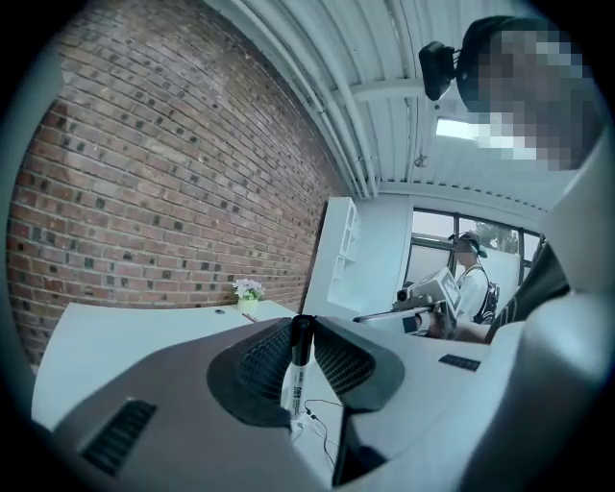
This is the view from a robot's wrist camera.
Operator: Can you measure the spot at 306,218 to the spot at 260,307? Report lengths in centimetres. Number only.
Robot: 89.9
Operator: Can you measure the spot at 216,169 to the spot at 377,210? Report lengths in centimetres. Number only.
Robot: 261.9
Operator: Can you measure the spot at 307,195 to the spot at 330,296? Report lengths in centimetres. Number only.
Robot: 106.9
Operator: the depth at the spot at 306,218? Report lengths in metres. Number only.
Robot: 1.411
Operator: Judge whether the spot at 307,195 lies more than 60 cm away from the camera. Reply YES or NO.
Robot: YES.
